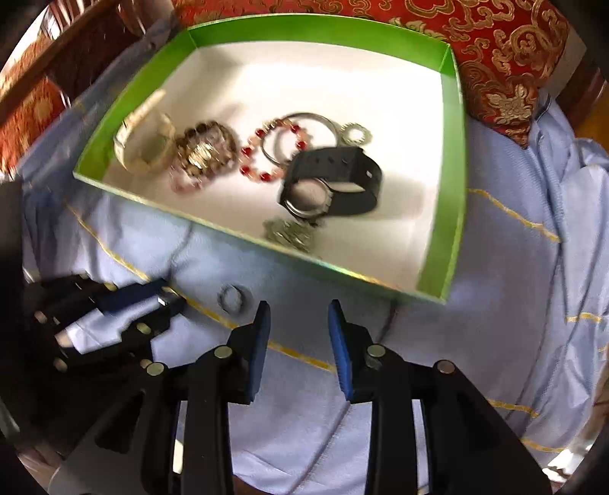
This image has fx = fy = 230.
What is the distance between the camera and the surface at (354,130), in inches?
I'd say 7.3 inches.
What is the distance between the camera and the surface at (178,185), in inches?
I'd say 7.7 inches.
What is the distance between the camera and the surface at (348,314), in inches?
I'd say 6.1 inches.
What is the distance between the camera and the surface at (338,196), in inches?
I'd say 6.6 inches.
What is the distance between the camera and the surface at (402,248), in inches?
I'd say 6.3 inches.
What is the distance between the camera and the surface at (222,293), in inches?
I'd say 6.7 inches.
